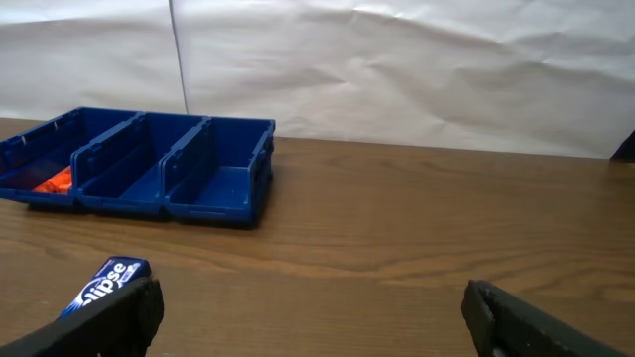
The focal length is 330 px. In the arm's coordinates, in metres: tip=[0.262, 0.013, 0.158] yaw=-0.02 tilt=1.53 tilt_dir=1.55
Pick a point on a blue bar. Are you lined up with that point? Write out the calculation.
Blue bar: pixel (104, 283)
Going straight down, the gripper lands: below the image
Offset right in the image: about -0.174 m
Offset up in the image: about 0.117 m
Image right, in the arm's axes = (cos(yaw), sin(yaw)) = (cos(-0.02), sin(-0.02)) = (1.000, -0.020)
Image up, in the arm's axes = (-sin(yaw), cos(yaw)) = (0.020, 1.000)
Move = offset right * image right + offset up * image up = -0.174 * (1.000, -0.020) + 0.117 * (0.020, 1.000) = (-0.172, 0.120) m
Target = tip + move = (0.262, 0.013) + (-0.172, 0.120) = (0.090, 0.133) m
Distance to move = sqrt((-0.172)^2 + 0.120^2) = 0.210 m
Lined up (within 0.02 m)? 0.210 >= 0.02, so no
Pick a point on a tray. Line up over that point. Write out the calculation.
Tray: pixel (139, 163)
Going straight down, the gripper lands: below the image
Offset right in the image: about -0.252 m
Offset up in the image: about 0.334 m
Image right, in the arm's axes = (cos(yaw), sin(yaw)) = (cos(-0.02), sin(-0.02)) = (1.000, -0.020)
Image up, in the arm's axes = (-sin(yaw), cos(yaw)) = (0.020, 1.000)
Move = offset right * image right + offset up * image up = -0.252 * (1.000, -0.020) + 0.334 * (0.020, 1.000) = (-0.245, 0.339) m
Target = tip + move = (0.262, 0.013) + (-0.245, 0.339) = (0.017, 0.352) m
Distance to move = sqrt((-0.245)^2 + 0.339^2) = 0.418 m
Already lined up (within 0.02 m)? 0.418 >= 0.02, so no
